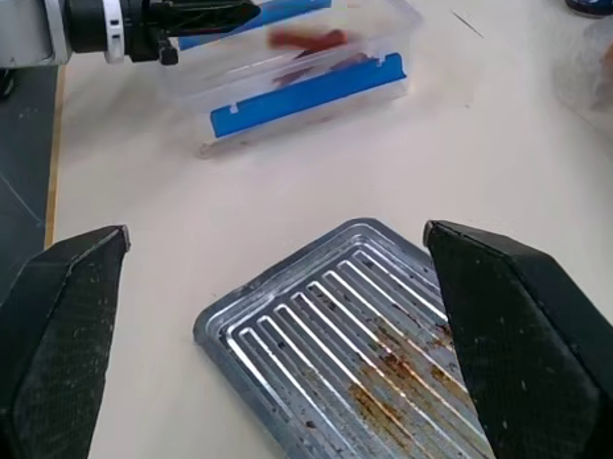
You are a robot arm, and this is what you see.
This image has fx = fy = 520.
For this image, determine the depth of the point at x=90, y=284. Roughly is fine.
Approximately 8 centimeters

What distance is there between the point at x=164, y=141 and the point at x=367, y=282? Roughly is fine.
Approximately 23 centimeters

Note to self: check how much farther the point at x=544, y=63 is from the camera than the point at x=396, y=276. Roughly is fine.
Approximately 13 centimeters

Measure the point at x=396, y=276 to the point at x=90, y=284, straight line. Roughly is fine.
Approximately 25 centimeters

